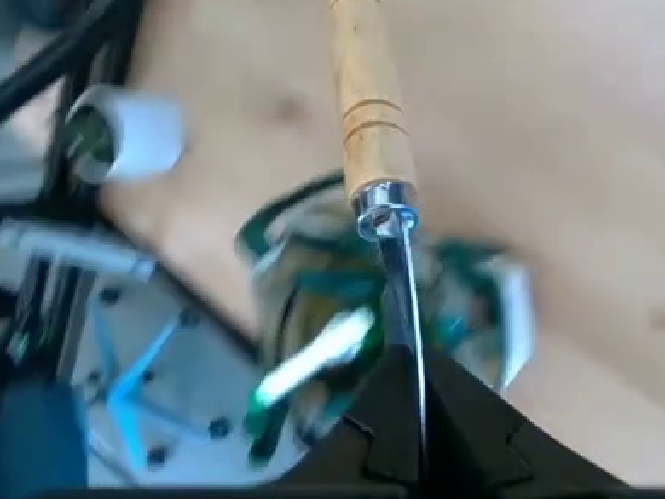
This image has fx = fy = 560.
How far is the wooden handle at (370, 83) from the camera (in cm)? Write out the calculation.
Actual span ≈ 1.4 cm
Edges: (337, 87), (398, 80)
Apparent span = √((398 − 337)² + (87 − 80)²) = 61 px
Depth = focal length × actual span ÷ apparent span = 560 × 1.4 ÷ 61 = 12.9 cm
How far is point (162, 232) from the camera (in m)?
0.592
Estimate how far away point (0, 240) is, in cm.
55.7
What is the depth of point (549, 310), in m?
0.407
